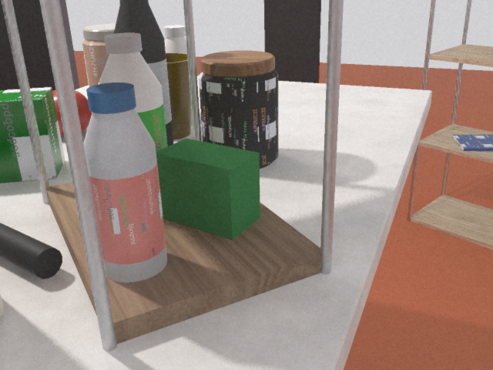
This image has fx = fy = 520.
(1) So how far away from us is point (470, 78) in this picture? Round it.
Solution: 422cm.
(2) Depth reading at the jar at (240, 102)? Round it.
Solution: 55cm.
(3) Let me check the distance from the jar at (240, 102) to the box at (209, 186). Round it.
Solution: 17cm.
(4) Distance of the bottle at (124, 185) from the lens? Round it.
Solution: 33cm.
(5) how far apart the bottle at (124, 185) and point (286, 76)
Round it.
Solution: 207cm.
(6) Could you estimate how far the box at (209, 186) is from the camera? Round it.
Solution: 41cm.
